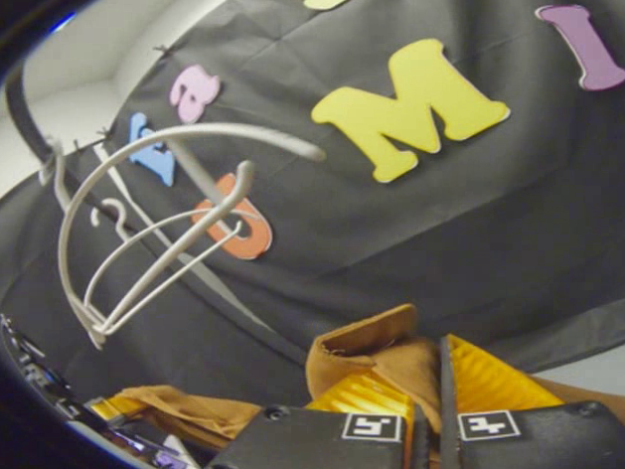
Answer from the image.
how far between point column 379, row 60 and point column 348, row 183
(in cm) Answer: 38.7 centimetres
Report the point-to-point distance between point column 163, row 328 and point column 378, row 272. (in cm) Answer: 75.8 centimetres
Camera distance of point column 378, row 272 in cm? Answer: 100.6 centimetres
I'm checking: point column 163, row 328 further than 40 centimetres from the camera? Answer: yes
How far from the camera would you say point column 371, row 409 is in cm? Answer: 8.8 centimetres
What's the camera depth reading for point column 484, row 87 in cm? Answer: 59.9 centimetres
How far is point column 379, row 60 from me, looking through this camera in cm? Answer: 68.6 centimetres
